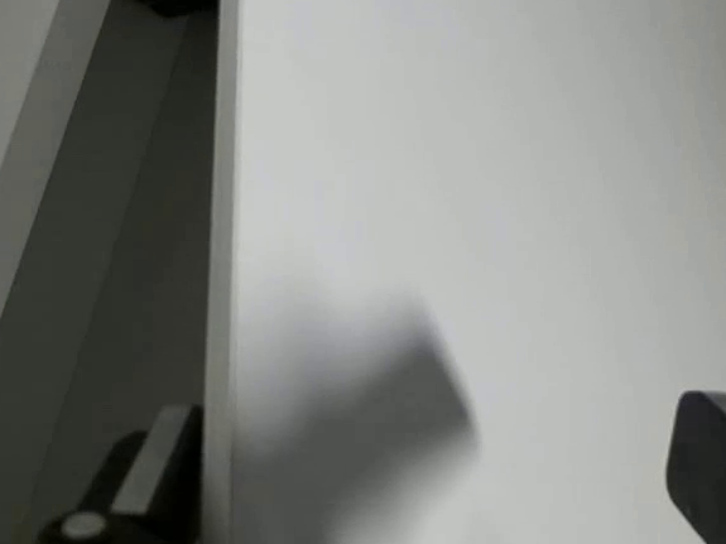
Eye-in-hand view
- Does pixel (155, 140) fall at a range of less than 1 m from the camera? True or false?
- true
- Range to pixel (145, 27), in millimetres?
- 617 mm
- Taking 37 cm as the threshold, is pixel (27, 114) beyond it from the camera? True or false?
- false
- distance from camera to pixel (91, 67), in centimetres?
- 59.0 cm
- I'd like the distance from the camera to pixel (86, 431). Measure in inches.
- 21.1 in
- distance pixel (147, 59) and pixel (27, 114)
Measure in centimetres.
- 34.7 cm
